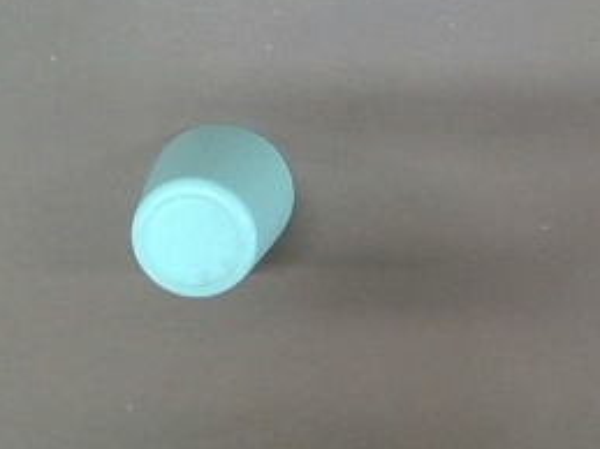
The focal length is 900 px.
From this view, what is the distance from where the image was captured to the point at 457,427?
1.678ft

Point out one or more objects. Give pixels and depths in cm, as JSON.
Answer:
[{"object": "mint cup", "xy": [211, 216], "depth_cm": 40.1}]

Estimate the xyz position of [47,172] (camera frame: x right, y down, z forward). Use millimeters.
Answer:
(-133, -28, 490)

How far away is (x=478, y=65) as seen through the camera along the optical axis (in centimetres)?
45.0

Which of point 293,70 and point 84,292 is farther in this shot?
point 84,292

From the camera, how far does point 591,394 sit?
1.633ft

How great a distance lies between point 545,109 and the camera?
1.486ft

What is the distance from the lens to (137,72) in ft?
1.54

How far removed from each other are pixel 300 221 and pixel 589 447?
0.21 meters

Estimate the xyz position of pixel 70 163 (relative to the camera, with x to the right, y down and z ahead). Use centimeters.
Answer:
(-12.0, -3.3, 48.7)

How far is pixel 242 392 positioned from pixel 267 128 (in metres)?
0.15

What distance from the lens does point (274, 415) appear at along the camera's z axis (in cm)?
52.1

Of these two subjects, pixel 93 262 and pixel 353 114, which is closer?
pixel 353 114

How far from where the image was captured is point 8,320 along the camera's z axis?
518mm

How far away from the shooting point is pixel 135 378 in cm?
52.2

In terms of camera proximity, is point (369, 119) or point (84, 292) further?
point (84, 292)

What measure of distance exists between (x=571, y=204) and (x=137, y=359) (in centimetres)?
25.5

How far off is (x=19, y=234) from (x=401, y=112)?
21.7 cm
